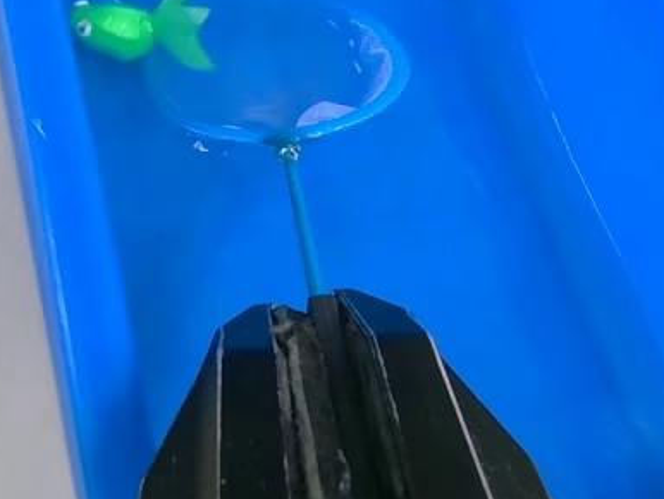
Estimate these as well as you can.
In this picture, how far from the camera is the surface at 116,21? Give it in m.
~0.18 m
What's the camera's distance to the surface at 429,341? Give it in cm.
~7 cm
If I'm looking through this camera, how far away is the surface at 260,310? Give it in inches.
~3 in
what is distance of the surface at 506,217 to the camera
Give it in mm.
~230 mm
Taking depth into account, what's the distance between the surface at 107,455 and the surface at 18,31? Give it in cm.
~7 cm
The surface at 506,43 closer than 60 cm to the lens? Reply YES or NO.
YES
